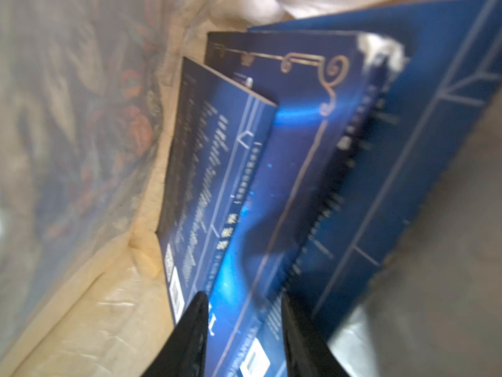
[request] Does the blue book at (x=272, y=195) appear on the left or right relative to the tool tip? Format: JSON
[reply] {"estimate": "right"}
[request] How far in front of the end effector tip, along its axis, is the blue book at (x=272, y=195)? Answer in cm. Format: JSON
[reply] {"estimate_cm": 1.8}
